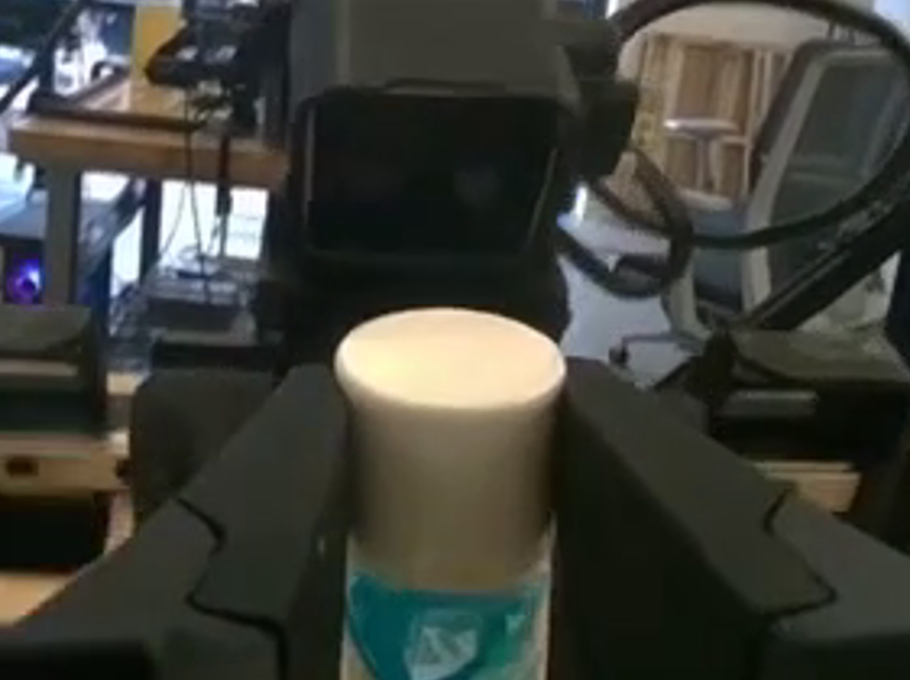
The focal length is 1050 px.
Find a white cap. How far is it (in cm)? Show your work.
Position in the image: (448, 374)
Edges: (450, 309), (450, 590)
Size in the image = 590 - 309 = 281 px
True size ≈ 2.8 cm
Distance = focal length × true size / size in the image = 1050 × 2.8 / 281 = 10.5 cm
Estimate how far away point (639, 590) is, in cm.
7.7
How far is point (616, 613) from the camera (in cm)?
8.2
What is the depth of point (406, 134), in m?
0.178
